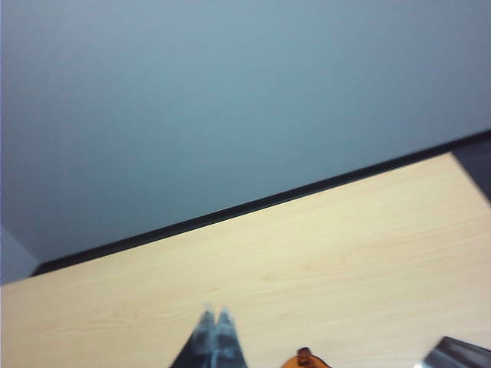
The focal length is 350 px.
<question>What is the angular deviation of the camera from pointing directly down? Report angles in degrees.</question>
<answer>62</answer>
